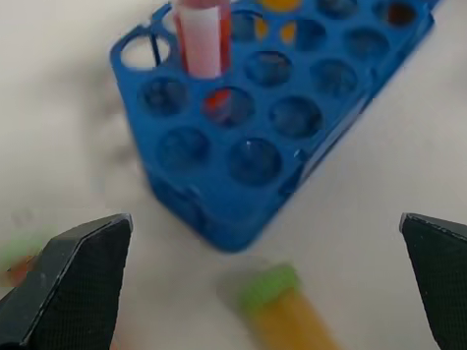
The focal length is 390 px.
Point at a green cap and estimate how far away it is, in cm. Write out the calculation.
Location: (277, 280)
Opposite edges: (240, 302), (295, 273)
Size in the image = sqrt((295 - 240)^2 + (302 - 273)^2) = 62 px
Real size: about 3.1 cm
Distance from the camera = focal length * real size / size in the image = 390 * 3.1 / 62 = 19.5 cm
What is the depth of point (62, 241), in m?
0.075
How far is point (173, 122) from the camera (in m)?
0.201
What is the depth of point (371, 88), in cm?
21.7
